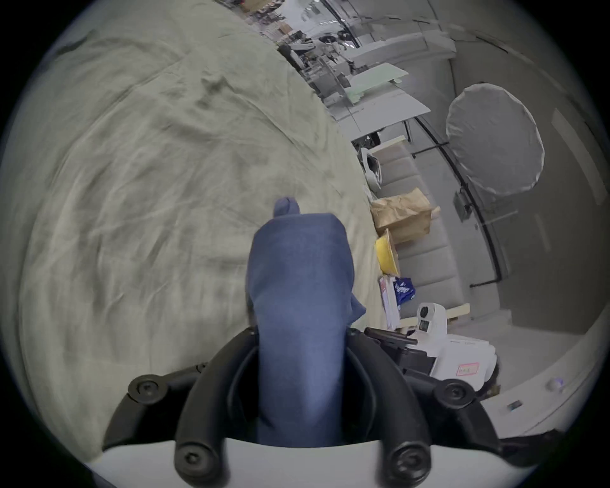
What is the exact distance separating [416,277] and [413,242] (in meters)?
0.189

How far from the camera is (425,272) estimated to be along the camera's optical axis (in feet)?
2.559

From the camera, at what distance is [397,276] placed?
587 mm

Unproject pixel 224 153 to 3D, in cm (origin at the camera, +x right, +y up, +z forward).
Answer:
(-6.7, 7.6, 12.9)

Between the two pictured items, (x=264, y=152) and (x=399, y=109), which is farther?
(x=399, y=109)

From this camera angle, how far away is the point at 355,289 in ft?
0.987

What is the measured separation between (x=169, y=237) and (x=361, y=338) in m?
0.114

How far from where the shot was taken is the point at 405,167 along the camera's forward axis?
0.965 meters

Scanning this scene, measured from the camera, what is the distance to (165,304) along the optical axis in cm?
7.0

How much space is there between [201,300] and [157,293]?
0.026 meters

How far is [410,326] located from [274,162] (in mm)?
876

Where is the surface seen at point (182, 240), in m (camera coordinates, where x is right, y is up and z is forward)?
(-0.070, 0.002, 0.088)

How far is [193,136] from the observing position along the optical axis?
0.340ft

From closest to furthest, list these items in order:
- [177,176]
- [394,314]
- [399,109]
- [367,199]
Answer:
[177,176] < [394,314] < [367,199] < [399,109]

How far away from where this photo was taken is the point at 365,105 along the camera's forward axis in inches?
106.18

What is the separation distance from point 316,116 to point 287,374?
61.3 centimetres

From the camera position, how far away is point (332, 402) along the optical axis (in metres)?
0.060

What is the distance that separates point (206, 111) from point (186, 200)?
97 mm

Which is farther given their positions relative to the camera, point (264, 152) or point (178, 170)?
point (264, 152)

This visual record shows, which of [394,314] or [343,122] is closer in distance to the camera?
[394,314]

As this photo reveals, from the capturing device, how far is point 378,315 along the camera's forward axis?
1.338ft

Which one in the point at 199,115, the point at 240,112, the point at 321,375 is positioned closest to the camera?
the point at 321,375

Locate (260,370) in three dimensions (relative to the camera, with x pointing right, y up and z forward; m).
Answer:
(-0.021, -0.061, 0.072)
